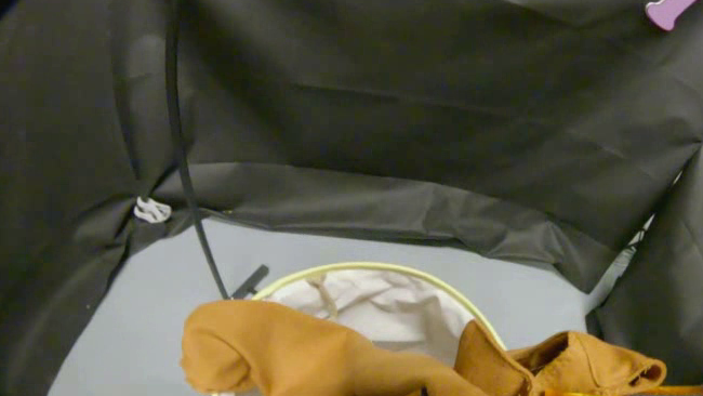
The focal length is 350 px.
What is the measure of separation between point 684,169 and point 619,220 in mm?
275

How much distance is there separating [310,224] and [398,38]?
2.256 feet

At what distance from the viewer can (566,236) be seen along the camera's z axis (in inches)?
34.98

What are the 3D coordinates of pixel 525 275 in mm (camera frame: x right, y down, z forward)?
(527, 266, 956)

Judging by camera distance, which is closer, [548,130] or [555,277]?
[548,130]

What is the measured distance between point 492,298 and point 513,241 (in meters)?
0.203

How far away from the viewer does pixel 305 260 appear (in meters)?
1.081

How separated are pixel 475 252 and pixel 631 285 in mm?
502

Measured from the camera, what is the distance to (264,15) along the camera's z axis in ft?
2.145

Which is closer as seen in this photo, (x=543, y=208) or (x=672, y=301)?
(x=672, y=301)

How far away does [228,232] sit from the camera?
3.827 feet

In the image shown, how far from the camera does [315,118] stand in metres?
0.847

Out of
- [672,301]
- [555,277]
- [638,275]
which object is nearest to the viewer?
[672,301]

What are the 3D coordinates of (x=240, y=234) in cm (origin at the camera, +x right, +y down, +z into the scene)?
(-38.7, 12.6, 116.1)

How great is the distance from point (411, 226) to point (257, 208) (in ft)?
1.676

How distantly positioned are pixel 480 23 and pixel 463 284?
2.596 feet

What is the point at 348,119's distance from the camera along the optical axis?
0.837 metres

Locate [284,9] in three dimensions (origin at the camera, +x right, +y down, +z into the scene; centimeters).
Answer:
(-17.5, -45.8, 64.1)

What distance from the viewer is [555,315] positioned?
0.847 meters

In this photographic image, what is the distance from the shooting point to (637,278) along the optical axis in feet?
2.327

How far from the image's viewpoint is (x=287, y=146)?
3.026 ft

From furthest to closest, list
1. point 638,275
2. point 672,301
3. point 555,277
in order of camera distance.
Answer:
1. point 555,277
2. point 638,275
3. point 672,301

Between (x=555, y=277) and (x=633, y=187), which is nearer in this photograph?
(x=633, y=187)
